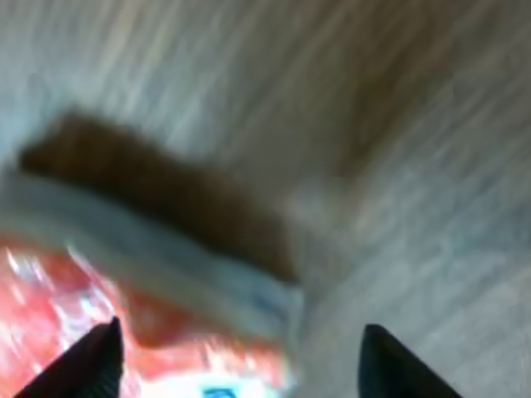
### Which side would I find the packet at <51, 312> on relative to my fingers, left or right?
It's left for the packet at <51, 312>.

